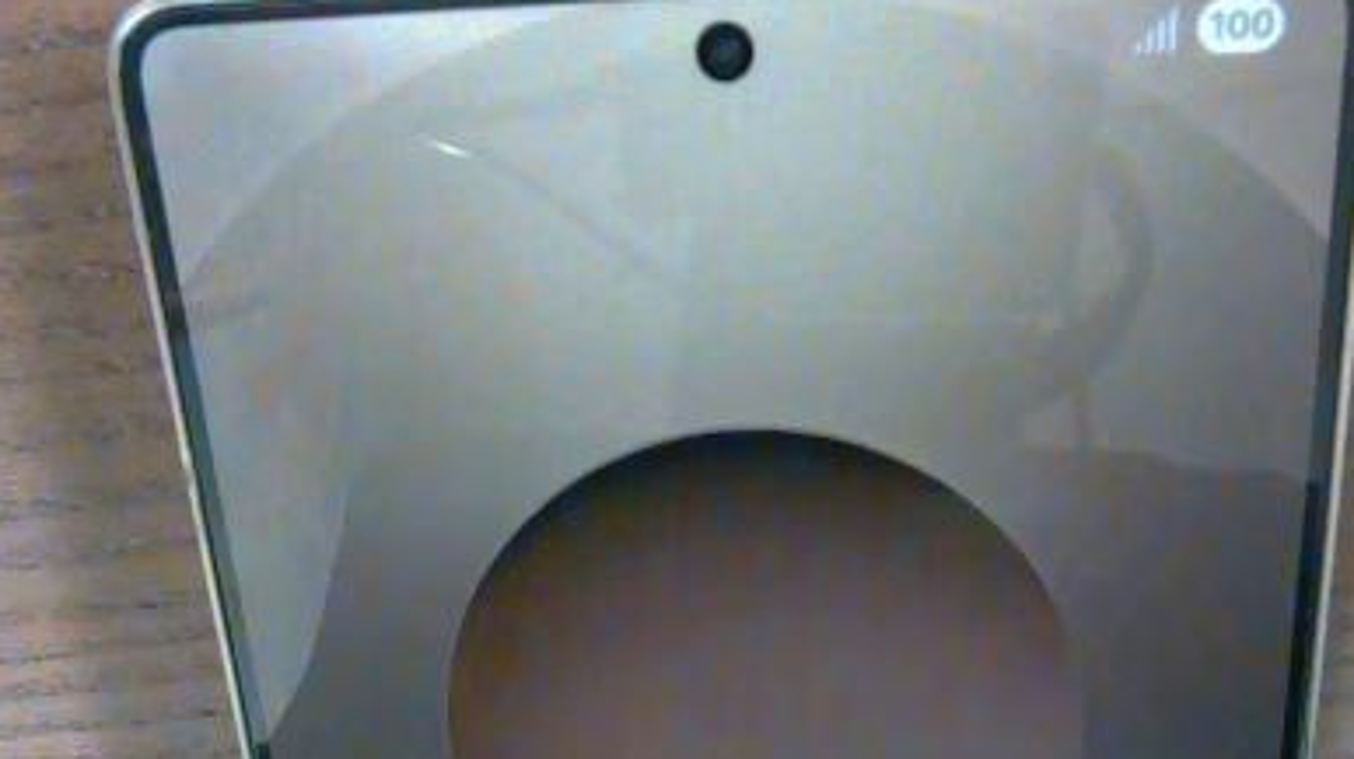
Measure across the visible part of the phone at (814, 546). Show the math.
Physical size ≈ 7.7 cm
Edges: (209, 565), (1331, 530)
Size in pixels = √((1331 - 209)² + (565 - 530)²) = 1123 px
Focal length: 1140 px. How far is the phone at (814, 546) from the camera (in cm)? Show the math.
Depth = focal length · physical size / size in pixels = 1140 · 7.7 / 1123 = 7.8 cm
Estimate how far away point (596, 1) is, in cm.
6.7
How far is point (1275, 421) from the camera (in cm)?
7.4
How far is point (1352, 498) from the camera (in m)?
0.084
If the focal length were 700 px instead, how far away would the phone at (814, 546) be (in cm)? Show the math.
Depth = focal length · physical size / size in pixels = 700 · 7.7 / 1123 = 4.8 cm
